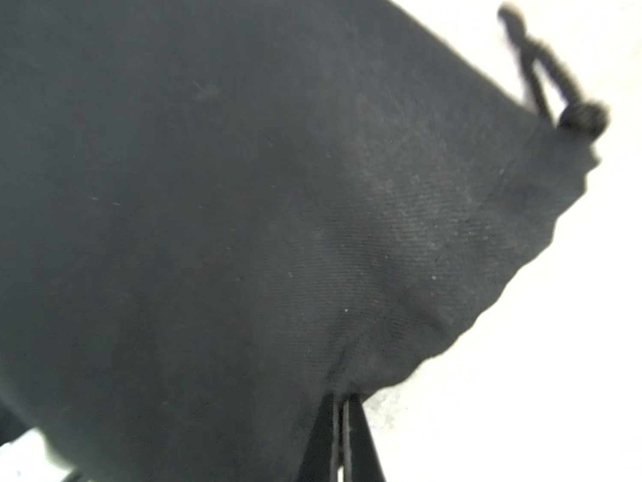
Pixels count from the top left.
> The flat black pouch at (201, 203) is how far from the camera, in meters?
0.120 meters
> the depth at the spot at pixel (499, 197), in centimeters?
8.9 centimeters
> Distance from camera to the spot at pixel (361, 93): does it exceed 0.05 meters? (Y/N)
Y
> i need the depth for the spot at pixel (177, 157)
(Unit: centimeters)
12.1 centimeters
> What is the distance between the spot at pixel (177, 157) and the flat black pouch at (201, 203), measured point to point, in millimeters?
20 millimeters
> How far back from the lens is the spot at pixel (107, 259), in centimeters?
13.5 centimeters
